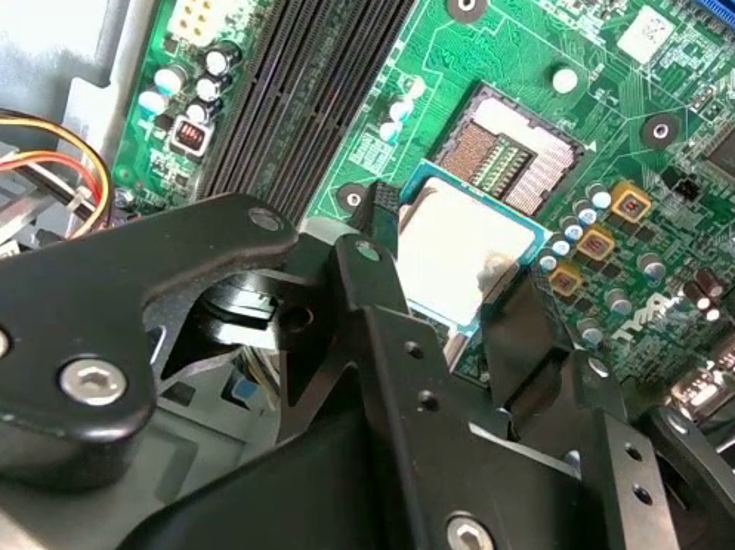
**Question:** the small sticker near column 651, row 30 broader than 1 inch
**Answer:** No

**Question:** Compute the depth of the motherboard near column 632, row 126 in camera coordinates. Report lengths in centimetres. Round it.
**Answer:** ~19 centimetres

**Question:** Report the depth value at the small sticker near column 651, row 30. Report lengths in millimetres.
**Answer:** ~173 millimetres

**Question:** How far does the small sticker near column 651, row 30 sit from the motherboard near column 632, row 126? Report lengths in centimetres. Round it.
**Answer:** ~3 centimetres

